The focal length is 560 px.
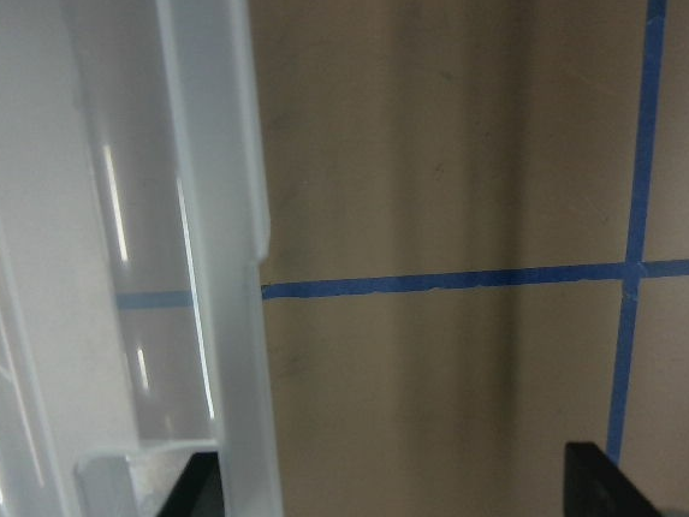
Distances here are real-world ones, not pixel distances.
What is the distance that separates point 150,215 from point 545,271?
0.23 meters

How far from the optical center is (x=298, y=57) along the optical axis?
0.945ft

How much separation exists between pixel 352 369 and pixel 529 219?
0.449 feet

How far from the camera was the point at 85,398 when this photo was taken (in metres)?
0.34

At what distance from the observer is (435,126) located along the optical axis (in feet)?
0.98

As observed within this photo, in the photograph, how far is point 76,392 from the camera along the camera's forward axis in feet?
1.11

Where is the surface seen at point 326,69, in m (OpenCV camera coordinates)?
(-0.009, -0.098, 0.290)

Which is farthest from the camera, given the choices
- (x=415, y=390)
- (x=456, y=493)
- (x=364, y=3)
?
(x=456, y=493)

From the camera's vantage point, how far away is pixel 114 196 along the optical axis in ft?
1.01

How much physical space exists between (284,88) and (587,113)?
0.533ft

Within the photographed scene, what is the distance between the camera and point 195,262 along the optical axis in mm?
319

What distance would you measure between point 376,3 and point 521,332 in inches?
8.00

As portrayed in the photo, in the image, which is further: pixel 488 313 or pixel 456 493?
pixel 456 493

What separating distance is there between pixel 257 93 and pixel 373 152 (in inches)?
2.68

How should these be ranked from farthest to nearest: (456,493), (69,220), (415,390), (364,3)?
(456,493), (415,390), (69,220), (364,3)

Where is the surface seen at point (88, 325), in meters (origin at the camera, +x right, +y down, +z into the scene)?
(-0.149, 0.039, 0.328)

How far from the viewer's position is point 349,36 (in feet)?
0.94

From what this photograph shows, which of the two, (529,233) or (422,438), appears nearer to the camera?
(529,233)

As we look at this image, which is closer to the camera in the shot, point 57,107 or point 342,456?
point 57,107

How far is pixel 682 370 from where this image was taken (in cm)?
34.7

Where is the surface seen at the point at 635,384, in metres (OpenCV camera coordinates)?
(0.182, 0.079, 0.349)

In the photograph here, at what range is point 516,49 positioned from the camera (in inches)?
11.37

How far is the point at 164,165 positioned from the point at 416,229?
0.468 ft
